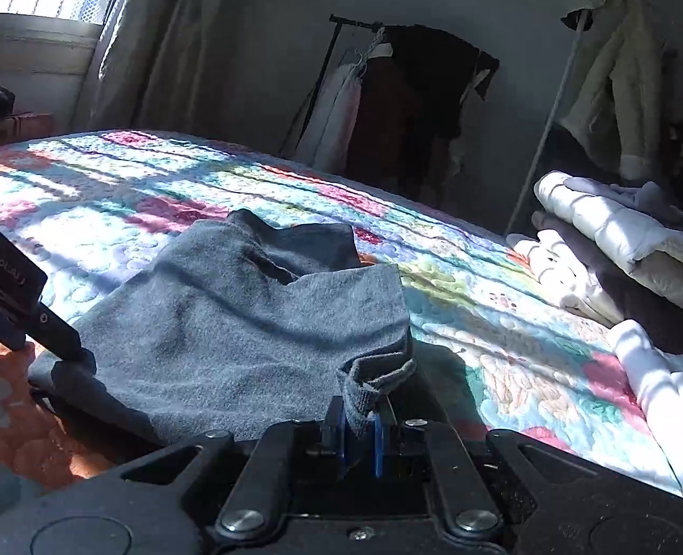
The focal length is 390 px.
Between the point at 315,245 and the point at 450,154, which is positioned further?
the point at 450,154

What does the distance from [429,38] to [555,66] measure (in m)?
0.506

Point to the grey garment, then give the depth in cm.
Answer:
(234, 336), 21.7 cm

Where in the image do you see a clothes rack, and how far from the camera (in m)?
(405, 101), 1.184 m

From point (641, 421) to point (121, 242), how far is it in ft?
1.858

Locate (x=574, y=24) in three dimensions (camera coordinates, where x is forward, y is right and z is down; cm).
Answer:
(104.5, 82.4, -95.7)

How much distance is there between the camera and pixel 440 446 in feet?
0.258

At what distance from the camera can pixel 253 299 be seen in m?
0.272

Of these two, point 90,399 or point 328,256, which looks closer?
point 90,399

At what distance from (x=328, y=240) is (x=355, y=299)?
0.520 ft

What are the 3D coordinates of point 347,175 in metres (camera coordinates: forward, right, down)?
(1.298, 0.019, -0.342)

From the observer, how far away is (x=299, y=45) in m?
1.332

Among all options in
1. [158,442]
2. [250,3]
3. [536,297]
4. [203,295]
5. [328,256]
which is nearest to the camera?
[158,442]

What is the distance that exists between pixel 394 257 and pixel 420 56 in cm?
94.9

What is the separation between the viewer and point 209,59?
127.2 cm

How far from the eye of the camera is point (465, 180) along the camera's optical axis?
4.299ft

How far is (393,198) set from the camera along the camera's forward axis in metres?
0.920

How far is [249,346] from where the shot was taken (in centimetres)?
21.0

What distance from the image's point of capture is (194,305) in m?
0.240
